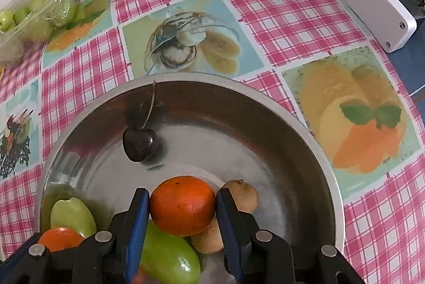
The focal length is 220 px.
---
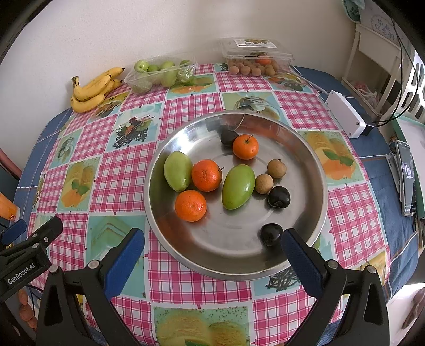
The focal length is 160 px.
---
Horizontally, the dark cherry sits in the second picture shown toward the right.
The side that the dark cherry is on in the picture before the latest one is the left.
